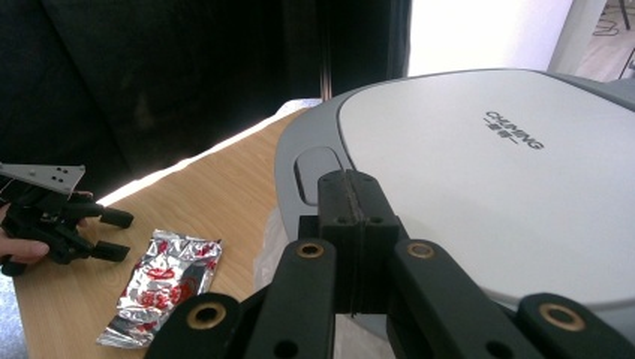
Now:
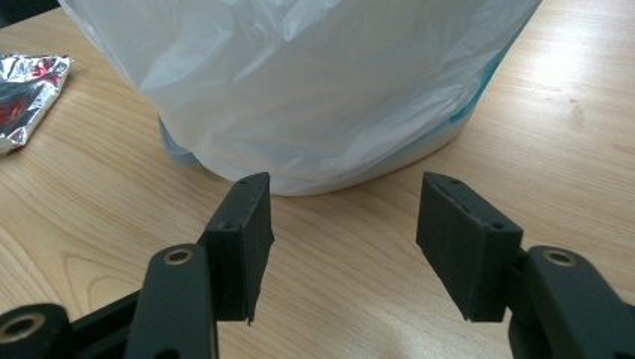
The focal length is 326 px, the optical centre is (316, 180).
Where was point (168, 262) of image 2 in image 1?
on the gripper
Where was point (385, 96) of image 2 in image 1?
out of view
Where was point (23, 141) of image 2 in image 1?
hidden
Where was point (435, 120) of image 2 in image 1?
out of view
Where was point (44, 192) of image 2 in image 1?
out of view
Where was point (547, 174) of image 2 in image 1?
out of view
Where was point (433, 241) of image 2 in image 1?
on the gripper
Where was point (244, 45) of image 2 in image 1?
out of view
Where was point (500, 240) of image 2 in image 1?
on the gripper
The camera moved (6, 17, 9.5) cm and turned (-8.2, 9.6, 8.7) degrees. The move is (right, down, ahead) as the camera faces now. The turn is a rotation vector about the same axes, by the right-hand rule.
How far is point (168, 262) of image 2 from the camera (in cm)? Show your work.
Match in image 1: it moves with the camera, so can't triangulate
Depth: about 6.5 cm
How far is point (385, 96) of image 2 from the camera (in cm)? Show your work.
Match in image 1: out of view, so can't triangulate
Depth: about 12.6 cm
